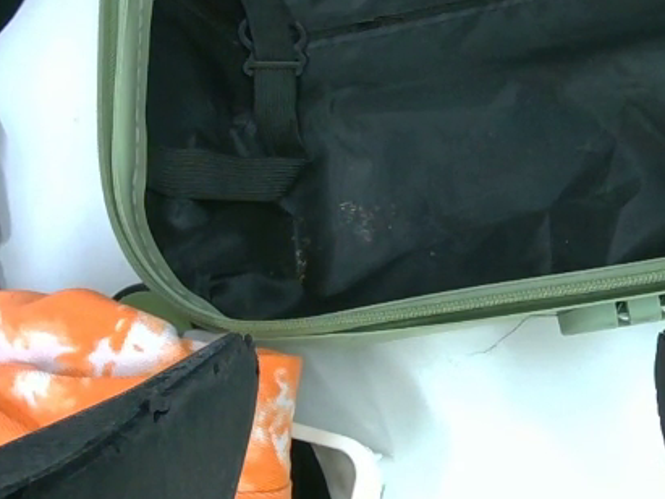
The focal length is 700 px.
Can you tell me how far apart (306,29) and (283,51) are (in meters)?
0.022

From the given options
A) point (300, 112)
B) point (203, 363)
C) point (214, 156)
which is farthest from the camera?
point (300, 112)

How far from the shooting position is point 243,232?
1.118 feet

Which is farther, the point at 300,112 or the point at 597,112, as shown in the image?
the point at 300,112

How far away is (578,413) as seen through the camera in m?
0.323

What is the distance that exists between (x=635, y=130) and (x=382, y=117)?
130 millimetres

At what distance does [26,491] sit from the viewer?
3.09 inches

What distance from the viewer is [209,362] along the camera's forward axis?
12.9 centimetres

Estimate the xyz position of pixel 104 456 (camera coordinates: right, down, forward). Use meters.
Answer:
(-0.028, 0.026, 0.093)

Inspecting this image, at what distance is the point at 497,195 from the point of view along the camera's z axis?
1.115 ft

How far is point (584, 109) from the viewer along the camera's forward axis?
33.3 centimetres

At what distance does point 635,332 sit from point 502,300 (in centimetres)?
12.4

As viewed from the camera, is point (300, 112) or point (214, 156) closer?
point (214, 156)

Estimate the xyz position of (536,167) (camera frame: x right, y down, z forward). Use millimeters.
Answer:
(101, -41, 335)

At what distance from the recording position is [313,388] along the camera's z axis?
371mm

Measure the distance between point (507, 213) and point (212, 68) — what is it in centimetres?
16.9

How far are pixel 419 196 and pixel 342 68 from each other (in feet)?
0.318

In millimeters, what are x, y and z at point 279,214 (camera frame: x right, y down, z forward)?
(-26, -18, 380)

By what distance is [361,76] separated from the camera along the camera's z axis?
1.294 ft

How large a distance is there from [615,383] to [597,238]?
72 mm

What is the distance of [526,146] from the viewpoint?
33.9cm

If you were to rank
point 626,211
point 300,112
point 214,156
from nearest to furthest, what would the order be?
point 626,211
point 214,156
point 300,112
